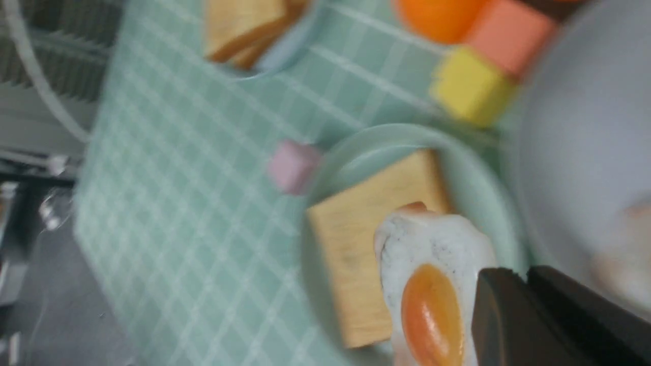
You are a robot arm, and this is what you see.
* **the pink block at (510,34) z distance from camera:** 11 inches
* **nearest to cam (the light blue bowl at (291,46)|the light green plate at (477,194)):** the light green plate
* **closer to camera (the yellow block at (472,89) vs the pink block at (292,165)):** the yellow block
